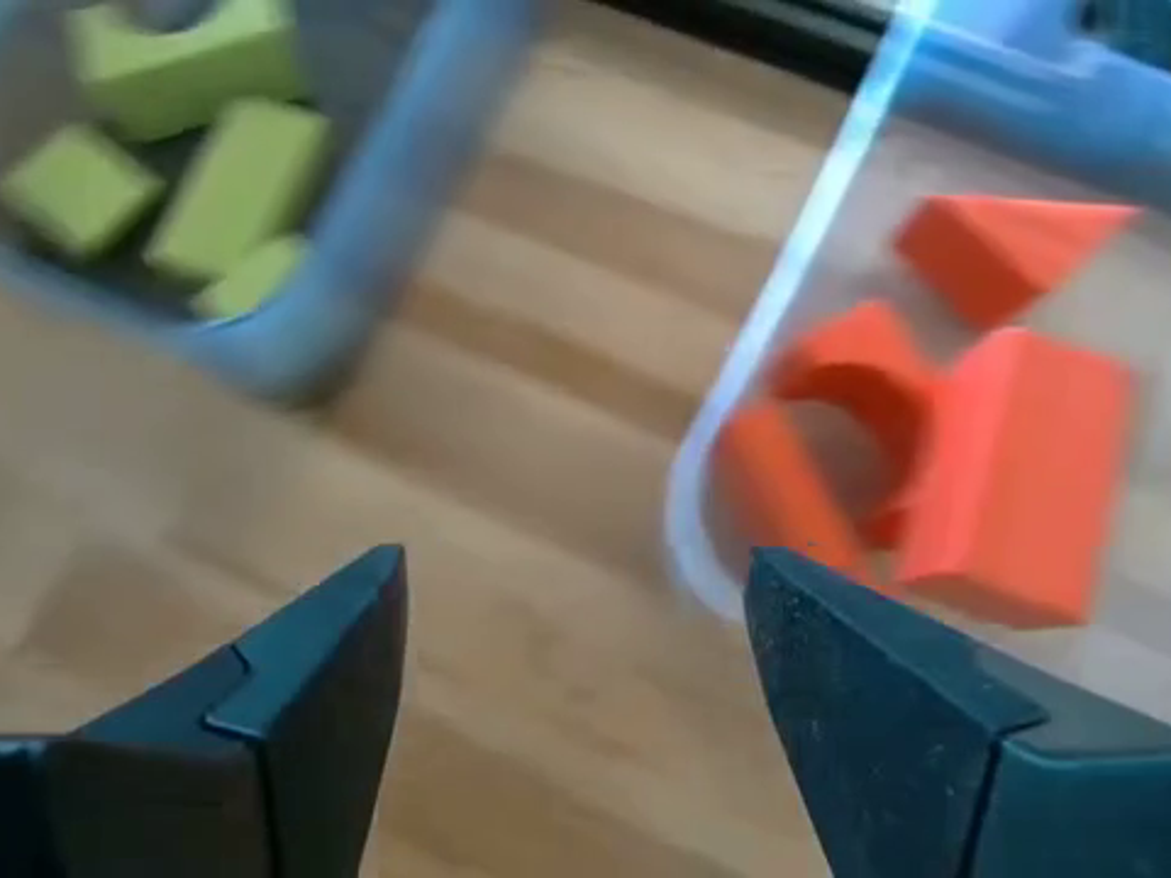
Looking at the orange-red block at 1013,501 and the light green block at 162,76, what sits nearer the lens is the orange-red block.
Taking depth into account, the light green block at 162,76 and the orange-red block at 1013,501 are 25.5 centimeters apart.
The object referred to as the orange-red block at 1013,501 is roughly 6.4 centimeters long.
